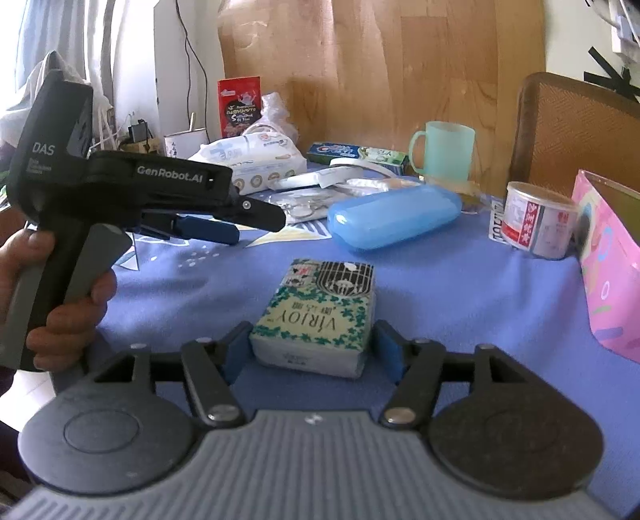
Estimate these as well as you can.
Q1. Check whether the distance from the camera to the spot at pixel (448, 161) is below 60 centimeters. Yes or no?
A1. yes

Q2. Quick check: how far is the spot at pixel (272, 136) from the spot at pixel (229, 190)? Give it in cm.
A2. 29.3 centimeters

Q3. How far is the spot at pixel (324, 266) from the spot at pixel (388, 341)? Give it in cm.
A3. 6.0 centimeters

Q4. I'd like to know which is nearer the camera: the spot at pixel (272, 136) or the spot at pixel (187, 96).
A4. the spot at pixel (272, 136)

